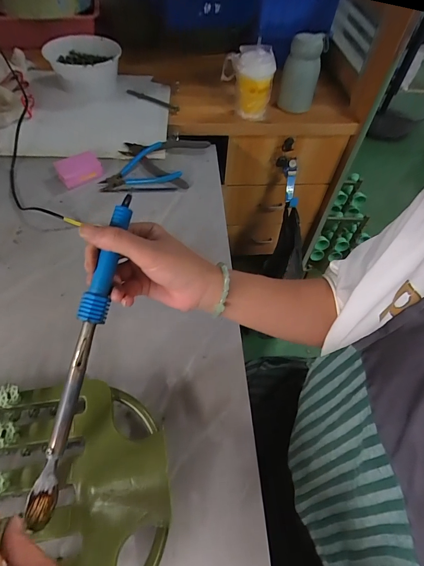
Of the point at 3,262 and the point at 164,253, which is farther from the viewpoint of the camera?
the point at 3,262

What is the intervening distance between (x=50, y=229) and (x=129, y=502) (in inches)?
17.33

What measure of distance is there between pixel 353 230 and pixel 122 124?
39.93 inches

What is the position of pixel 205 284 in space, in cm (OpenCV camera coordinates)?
(-0.6, 0.1, 32.2)

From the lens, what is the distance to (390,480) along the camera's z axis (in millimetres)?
237

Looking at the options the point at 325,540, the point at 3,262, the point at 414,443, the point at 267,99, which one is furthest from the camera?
the point at 267,99

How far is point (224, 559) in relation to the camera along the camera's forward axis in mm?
318

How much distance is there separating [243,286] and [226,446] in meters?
0.18

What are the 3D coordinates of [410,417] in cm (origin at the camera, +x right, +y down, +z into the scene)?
(13.3, 8.9, 21.7)

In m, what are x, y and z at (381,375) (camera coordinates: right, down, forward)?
(0.130, 0.071, 0.250)

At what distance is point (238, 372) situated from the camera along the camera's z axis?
0.41m

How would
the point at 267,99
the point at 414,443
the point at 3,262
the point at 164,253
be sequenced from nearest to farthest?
1. the point at 414,443
2. the point at 164,253
3. the point at 3,262
4. the point at 267,99

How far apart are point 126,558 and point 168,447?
100mm

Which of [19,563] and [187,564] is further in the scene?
[187,564]

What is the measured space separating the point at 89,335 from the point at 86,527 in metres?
0.16

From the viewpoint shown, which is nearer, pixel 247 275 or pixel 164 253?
pixel 164 253

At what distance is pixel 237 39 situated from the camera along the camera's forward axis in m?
0.90

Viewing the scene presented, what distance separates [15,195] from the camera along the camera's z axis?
1.951 feet

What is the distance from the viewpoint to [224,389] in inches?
15.70

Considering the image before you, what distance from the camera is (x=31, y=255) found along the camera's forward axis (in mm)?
519

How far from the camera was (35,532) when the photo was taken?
269 millimetres

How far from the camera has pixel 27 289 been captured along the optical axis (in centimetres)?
47.8

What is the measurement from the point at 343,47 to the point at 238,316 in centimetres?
70.5
